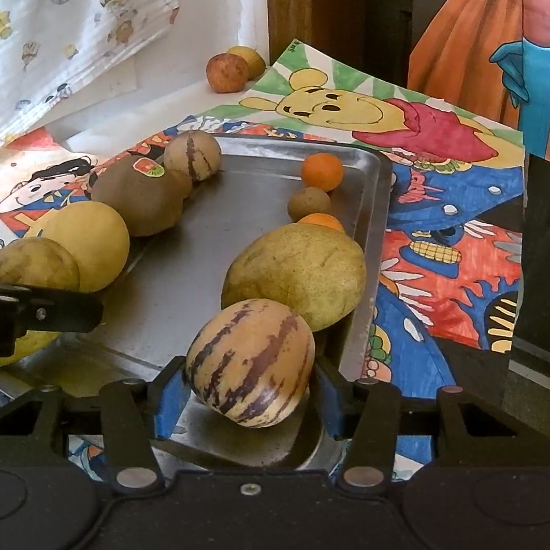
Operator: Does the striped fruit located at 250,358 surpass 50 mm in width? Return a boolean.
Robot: false
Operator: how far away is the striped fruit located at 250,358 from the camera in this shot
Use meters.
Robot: The depth is 0.115 m.
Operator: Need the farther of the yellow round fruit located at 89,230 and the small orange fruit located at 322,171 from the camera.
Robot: The small orange fruit is deeper.
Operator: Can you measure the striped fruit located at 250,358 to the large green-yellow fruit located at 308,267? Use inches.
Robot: 2.3 in
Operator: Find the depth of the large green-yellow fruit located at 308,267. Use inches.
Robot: It's 6.4 in away.
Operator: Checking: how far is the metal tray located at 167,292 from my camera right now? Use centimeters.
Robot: Around 22.2 cm.
